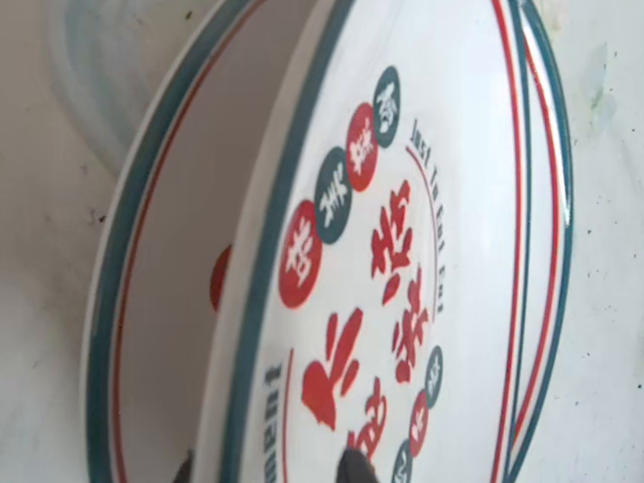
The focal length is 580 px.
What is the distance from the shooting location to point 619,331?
379 mm

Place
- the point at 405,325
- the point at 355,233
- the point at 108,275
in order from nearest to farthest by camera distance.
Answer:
the point at 108,275
the point at 355,233
the point at 405,325

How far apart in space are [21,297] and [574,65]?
262 mm

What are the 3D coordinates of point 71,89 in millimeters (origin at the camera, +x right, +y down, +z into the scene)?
(-51, -29, 112)

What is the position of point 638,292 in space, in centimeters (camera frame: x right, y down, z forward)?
(20.0, 2.7, 39.6)

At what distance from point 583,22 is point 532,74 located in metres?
0.11

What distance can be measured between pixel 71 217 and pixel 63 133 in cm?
1.6

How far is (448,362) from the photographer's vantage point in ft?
0.63

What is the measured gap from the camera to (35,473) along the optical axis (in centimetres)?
12.3

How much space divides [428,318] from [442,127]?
0.172 feet

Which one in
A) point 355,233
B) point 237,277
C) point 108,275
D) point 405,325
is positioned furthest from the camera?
point 405,325

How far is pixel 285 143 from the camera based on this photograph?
7.3cm

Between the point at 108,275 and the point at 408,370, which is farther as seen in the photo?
the point at 408,370

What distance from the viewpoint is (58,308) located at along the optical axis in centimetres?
11.9

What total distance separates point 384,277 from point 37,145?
0.08 metres

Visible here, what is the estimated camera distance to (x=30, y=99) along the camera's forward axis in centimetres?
10.7

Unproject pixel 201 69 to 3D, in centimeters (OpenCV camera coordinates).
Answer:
(-2.2, -3.0, 10.2)

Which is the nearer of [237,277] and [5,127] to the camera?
[237,277]

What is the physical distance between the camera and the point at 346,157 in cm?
11.4

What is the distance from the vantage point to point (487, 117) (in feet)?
0.59

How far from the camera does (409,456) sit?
0.18 m

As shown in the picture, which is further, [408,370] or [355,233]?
[408,370]

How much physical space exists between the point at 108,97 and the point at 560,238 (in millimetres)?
180
